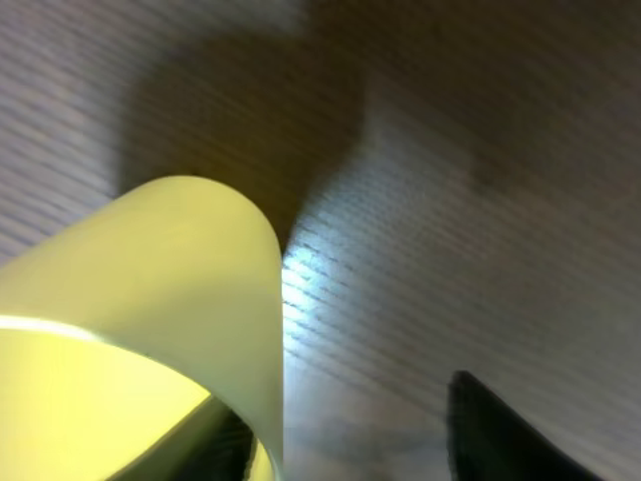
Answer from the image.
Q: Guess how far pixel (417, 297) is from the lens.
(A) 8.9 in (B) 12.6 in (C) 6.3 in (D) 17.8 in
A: C
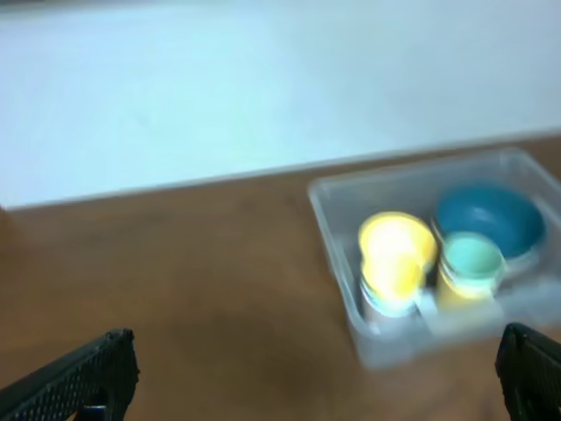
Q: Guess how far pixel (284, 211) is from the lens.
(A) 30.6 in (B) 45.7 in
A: A
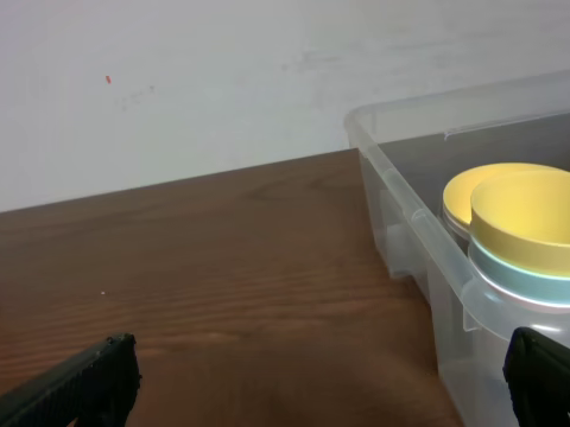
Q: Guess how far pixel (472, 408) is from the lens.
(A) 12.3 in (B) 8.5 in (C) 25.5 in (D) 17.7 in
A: B
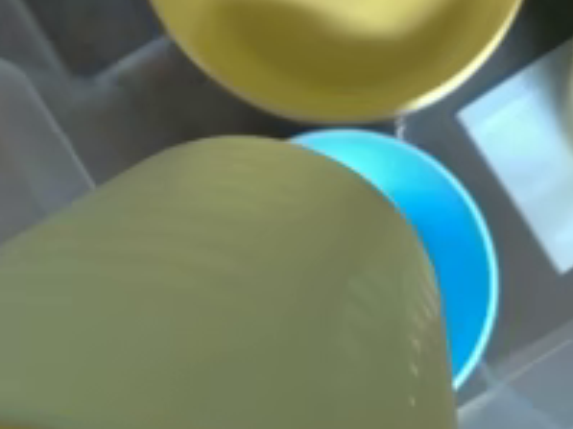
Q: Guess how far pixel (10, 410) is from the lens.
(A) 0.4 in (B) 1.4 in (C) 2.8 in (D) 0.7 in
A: C
